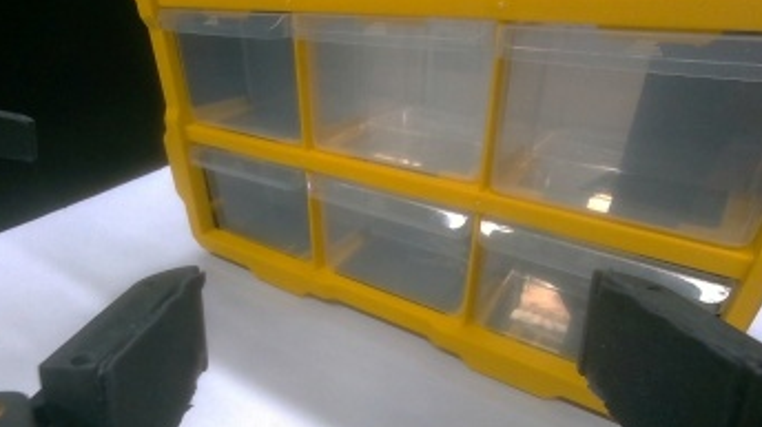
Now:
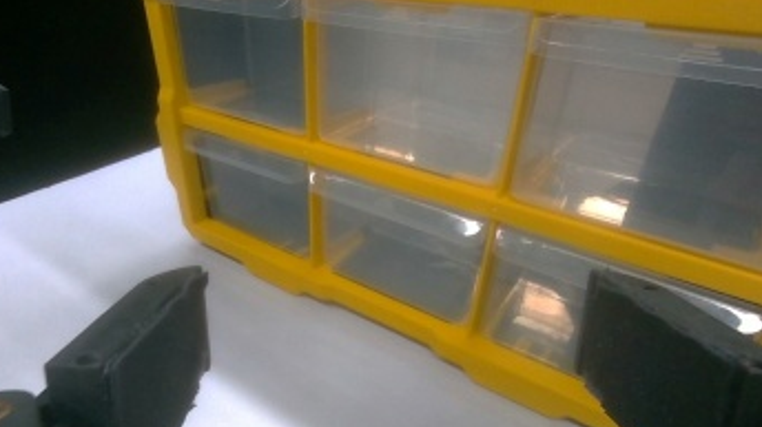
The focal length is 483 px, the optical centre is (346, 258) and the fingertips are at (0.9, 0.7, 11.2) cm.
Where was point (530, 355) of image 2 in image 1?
[522, 339]
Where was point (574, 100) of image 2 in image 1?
[545, 99]
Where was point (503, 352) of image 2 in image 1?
[497, 339]
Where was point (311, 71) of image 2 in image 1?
[303, 86]
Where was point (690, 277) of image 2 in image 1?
[659, 255]
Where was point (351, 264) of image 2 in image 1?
[351, 264]
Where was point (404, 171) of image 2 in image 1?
[393, 172]
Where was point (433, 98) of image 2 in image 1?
[420, 105]
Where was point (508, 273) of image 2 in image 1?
[497, 263]
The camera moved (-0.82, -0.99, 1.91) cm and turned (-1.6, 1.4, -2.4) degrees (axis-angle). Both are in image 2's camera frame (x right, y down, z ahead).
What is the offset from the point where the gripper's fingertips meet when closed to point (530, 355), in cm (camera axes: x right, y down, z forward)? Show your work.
In image 1: (522, 339)
Lens distortion: small
Without the rotation = (522, 339) rotated by (1.6, -1.4, 2.4) degrees = (505, 332)
Parallax in x = 505 - 530 = -25 px
Pixels from centre = 505 - 346 = 159 px
Depth = (focal length · move right - pixels from centre · move ahead) / parallax = (483 · (-0.82) - 159 · 1.91) / (-25) = (-396.06 - 303.69) / (-25) = -699.75 / (-25) = 28.0 cm
Right of the camera = (x - centre x) · depth / focal length = (530 - 346) · 28.0 / 483 = 10.7 cm
Down from the camera = (y - centre y) · depth / focal length = (355 - 258) · 28.0 / 483 = 5.6 cm
Offset = (right, down, depth) - fingertips = (10.7, 5.6, 28.0) - (0.9, 0.7, 11.2) = (9.8, 4.9, 16.8) cm
Between the fingers? no
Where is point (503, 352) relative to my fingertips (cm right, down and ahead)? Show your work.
In image 1: (497, 339)
Lens distortion: small
Without the rotation = (497, 339) rotated by (1.6, -1.4, 2.4) degrees = (480, 331)
Parallax in x = 480 - 503 = -23 px
Pixels from centre = 480 - 346 = 134 px
Depth = (focal length · move right - pixels from centre · move ahead) / parallax = (483 · (-0.82) - 134 · 1.91) / (-23) = (-396.06 - 255.94) / (-23) = -652 / (-23) = 28.3 cm
Right of the camera = (x - centre x) · depth / focal length = (503 - 346) · 28.3 / 483 = 9.2 cm
Down from the camera = (y - centre y) · depth / focal length = (352 - 258) · 28.3 / 483 = 5.5 cm
Offset = (right, down, depth) - fingertips = (9.2, 5.5, 28.3) - (0.9, 0.7, 11.2) = (8.3, 4.8, 17.1) cm
Between the fingers? no
